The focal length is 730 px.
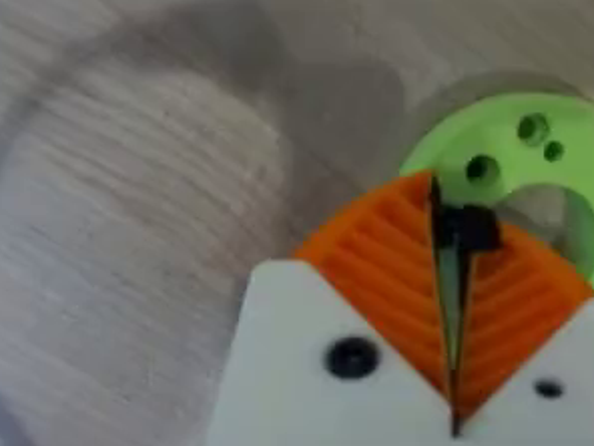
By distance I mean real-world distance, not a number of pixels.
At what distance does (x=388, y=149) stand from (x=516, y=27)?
0.178 ft

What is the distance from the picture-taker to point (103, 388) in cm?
23.4

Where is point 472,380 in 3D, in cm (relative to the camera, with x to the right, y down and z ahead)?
(3.6, 3.2, 14.8)

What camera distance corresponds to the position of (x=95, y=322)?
9.03 inches

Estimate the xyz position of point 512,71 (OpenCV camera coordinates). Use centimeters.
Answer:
(6.5, -4.6, 21.5)

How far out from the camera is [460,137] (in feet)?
0.67

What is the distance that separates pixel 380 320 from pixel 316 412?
0.110ft

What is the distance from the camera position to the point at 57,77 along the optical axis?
21.5 centimetres

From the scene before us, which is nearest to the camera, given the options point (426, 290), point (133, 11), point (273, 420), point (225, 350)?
point (273, 420)

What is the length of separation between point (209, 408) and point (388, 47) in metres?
0.12

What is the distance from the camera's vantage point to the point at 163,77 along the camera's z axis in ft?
0.71

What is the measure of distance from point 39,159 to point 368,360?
0.12 meters

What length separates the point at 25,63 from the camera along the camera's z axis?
214 mm

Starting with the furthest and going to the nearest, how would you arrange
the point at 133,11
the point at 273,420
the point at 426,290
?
the point at 133,11 > the point at 426,290 > the point at 273,420

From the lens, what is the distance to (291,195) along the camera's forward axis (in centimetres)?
22.2

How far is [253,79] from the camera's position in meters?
0.21

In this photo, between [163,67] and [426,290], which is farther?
[163,67]

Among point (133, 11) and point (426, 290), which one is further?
point (133, 11)

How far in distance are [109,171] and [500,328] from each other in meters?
0.12

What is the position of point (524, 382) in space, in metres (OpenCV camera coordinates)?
(0.045, 0.032, 0.141)

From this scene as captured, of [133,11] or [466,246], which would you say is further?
[133,11]

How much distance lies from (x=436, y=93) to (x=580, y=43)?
0.05 m

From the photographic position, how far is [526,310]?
0.16 meters
